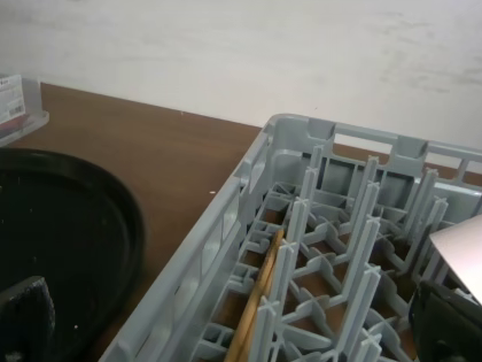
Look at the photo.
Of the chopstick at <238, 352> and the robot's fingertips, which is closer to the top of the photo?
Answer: The robot's fingertips.
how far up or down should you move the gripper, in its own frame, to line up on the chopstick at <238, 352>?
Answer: Down by 147 millimeters.
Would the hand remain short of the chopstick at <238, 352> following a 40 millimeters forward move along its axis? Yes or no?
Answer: Yes.
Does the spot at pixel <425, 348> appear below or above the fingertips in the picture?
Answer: Below.
